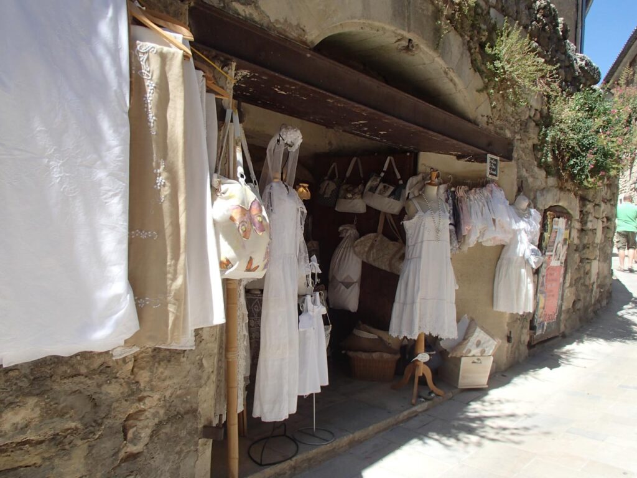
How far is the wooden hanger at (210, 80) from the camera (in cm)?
204.5
